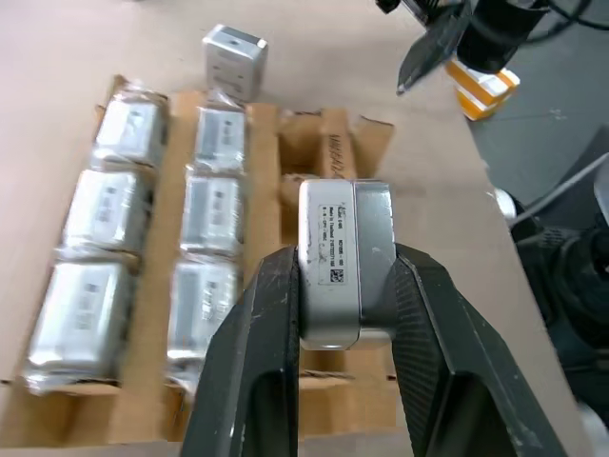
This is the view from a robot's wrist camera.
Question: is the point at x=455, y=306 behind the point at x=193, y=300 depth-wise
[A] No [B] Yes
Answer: [A]

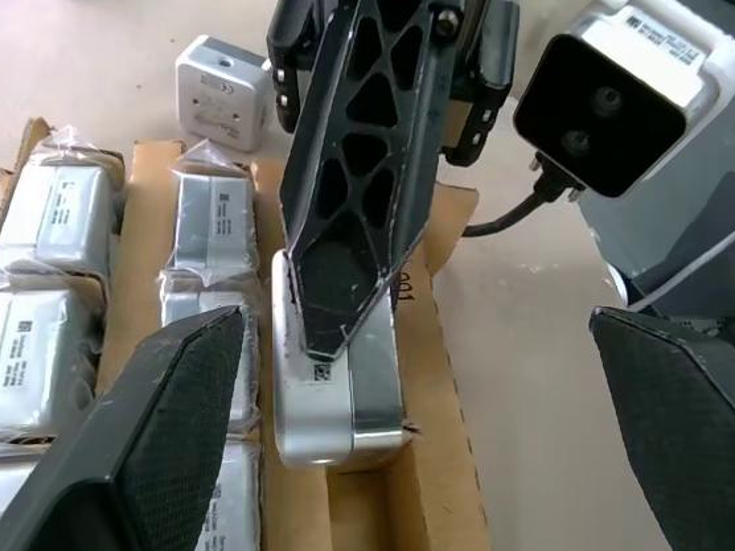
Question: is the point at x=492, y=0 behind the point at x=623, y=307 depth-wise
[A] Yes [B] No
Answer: [B]

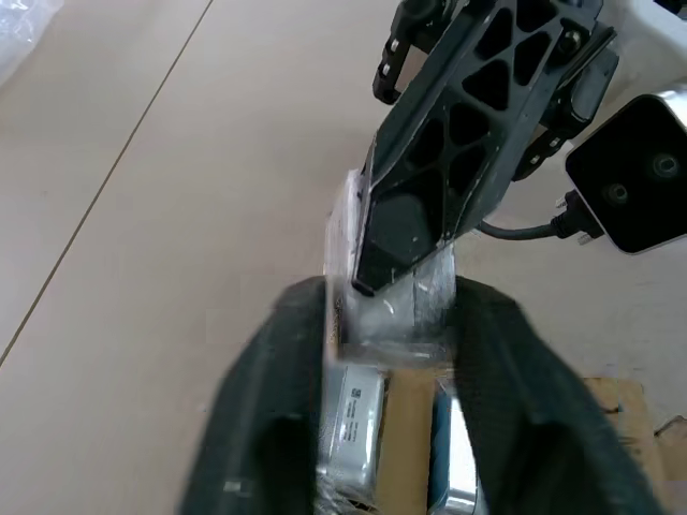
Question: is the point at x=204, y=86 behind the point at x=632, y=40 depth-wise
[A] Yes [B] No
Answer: [A]

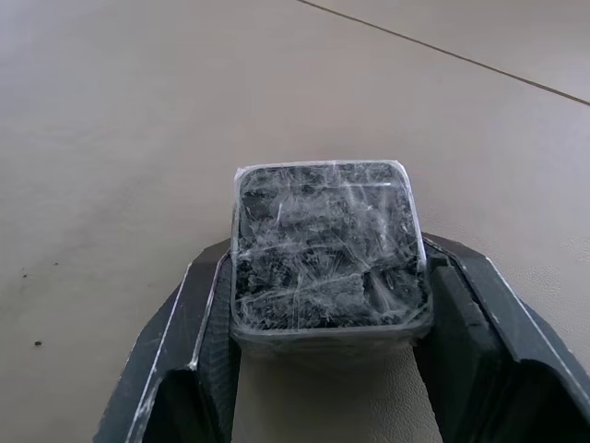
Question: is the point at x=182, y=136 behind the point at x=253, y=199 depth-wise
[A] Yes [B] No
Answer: [A]

